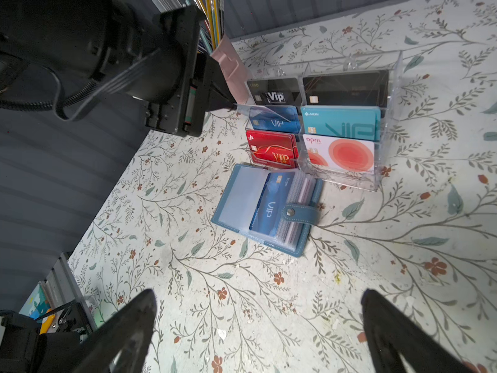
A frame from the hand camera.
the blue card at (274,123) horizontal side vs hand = right
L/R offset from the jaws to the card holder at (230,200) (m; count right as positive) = -0.044
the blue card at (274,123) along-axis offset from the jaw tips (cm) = 25.4
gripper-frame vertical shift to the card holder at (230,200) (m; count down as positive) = 0.090
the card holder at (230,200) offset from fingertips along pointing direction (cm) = 23.0
